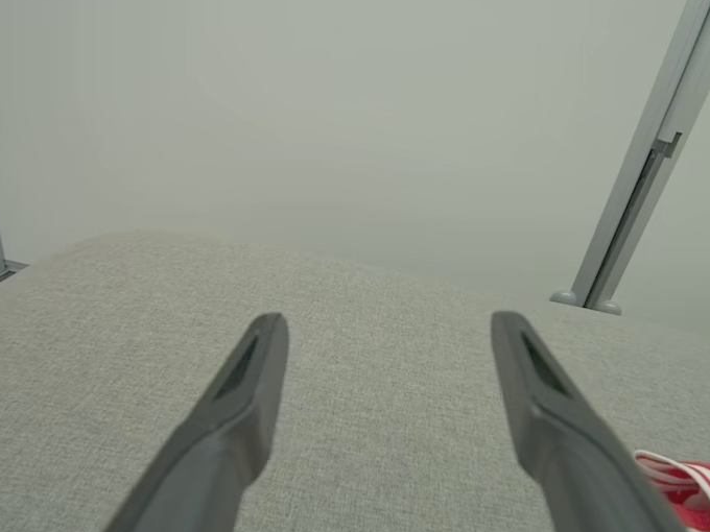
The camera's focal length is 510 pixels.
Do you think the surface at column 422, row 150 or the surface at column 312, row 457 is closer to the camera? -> Should be the surface at column 312, row 457.
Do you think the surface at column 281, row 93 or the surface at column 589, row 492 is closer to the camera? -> Should be the surface at column 589, row 492.
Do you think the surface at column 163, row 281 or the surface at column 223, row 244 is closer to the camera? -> Should be the surface at column 163, row 281.
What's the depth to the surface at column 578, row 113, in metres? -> Roughly 0.677 m from the viewpoint.
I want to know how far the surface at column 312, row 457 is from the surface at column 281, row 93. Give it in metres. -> They're about 0.595 m apart.
